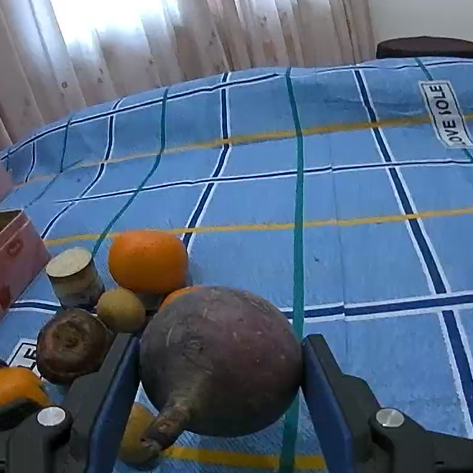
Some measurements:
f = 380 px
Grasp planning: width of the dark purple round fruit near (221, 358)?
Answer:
46 mm.
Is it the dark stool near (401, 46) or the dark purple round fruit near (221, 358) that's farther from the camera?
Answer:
The dark stool.
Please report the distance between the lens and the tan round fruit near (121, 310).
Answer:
195 mm.
